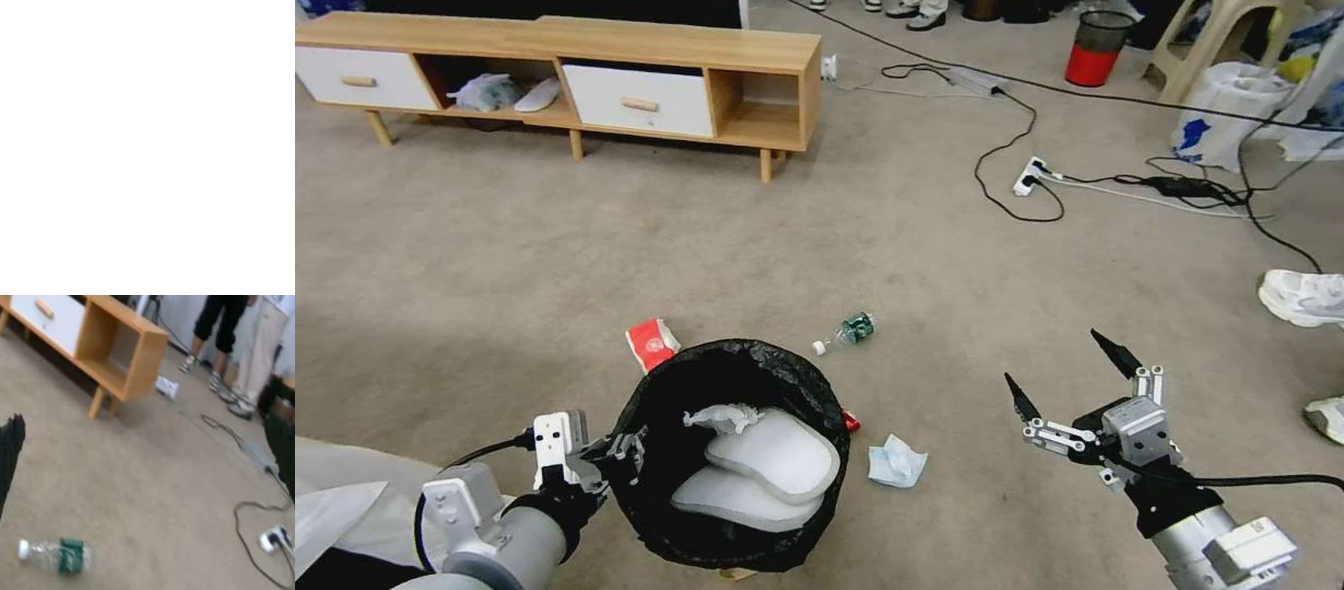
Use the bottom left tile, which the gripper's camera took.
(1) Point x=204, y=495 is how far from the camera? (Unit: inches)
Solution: About 53.2 inches.
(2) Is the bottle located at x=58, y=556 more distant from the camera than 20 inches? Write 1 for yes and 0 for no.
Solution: 1
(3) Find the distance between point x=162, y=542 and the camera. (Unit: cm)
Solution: About 98.5 centimeters.
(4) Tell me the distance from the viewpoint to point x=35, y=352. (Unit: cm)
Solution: About 163.9 centimeters.
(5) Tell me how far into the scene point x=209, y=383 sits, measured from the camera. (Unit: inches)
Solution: About 128.4 inches.
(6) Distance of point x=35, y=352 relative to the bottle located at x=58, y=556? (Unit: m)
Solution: About 1.196 meters.
